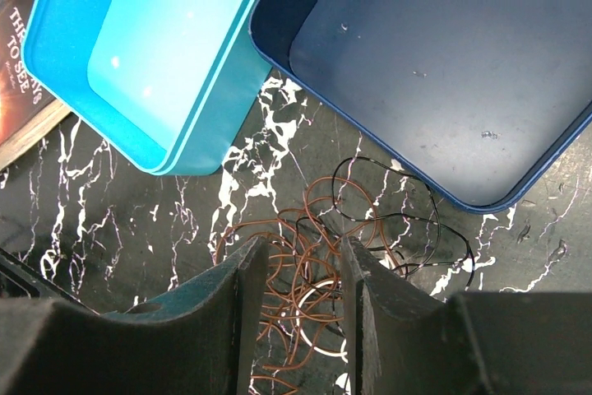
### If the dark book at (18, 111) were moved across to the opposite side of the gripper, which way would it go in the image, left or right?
right

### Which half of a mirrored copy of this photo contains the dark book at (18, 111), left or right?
right

